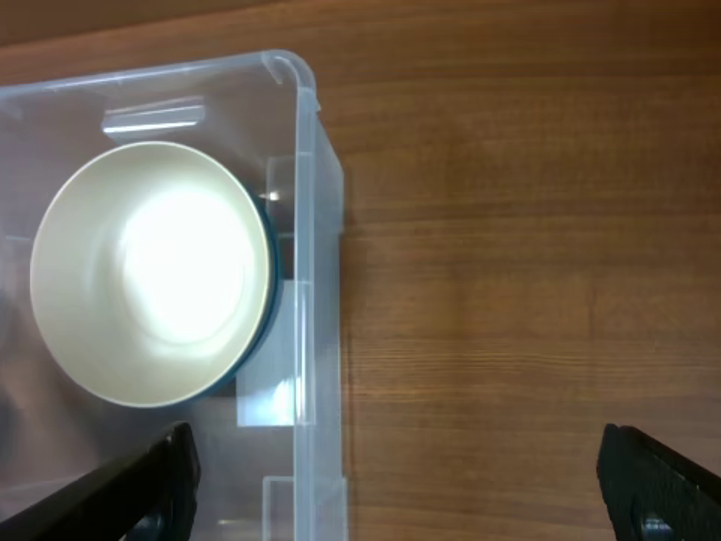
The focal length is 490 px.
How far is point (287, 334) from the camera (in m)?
0.413
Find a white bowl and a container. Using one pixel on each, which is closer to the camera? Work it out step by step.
White bowl: pixel (152, 257), depth ≈ 40.9 cm
Container: pixel (229, 105), depth ≈ 35.2 cm
Depths: 35.2 < 40.9
Closer to the camera: container
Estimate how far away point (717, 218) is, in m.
0.383
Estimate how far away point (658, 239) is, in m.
0.387
